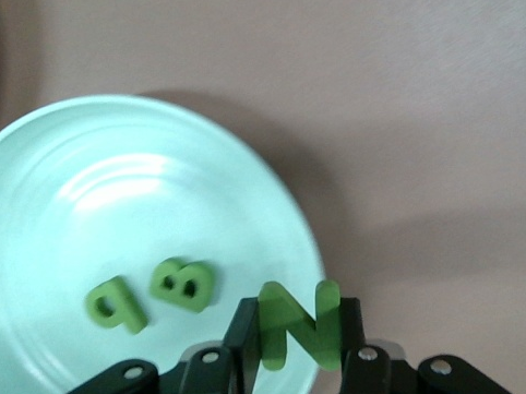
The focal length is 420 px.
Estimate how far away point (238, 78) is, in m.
0.21
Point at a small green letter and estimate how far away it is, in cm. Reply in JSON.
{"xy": [112, 306], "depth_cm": 22.6}
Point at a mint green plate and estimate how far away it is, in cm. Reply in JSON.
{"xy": [98, 188], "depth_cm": 21.9}
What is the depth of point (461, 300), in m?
0.21
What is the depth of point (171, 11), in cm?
20.8
